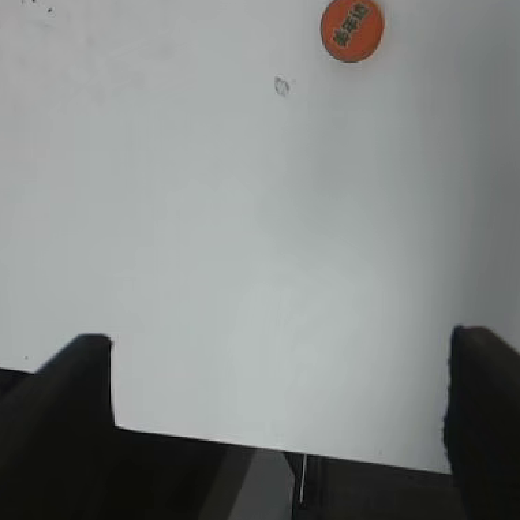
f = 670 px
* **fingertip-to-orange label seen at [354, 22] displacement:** Right by 1.5 inches, up by 1.5 inches and forward by 8.6 inches.
